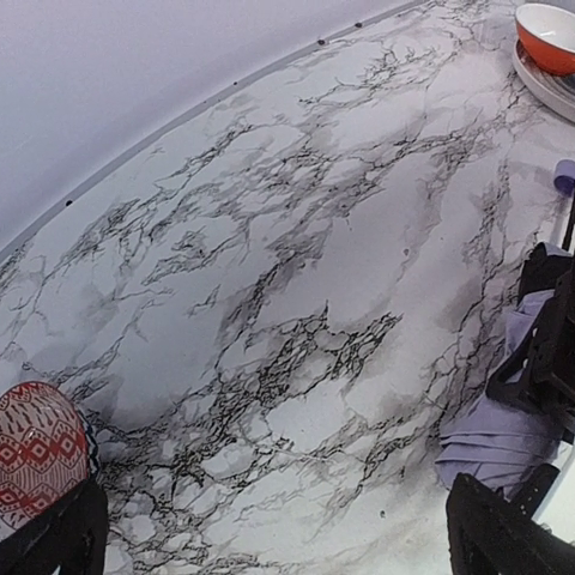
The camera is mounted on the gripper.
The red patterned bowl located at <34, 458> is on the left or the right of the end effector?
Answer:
left
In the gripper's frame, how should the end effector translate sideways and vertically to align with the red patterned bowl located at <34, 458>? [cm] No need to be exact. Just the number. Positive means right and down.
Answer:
-21, 16
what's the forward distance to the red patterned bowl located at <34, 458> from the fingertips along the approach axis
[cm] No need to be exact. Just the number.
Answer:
14
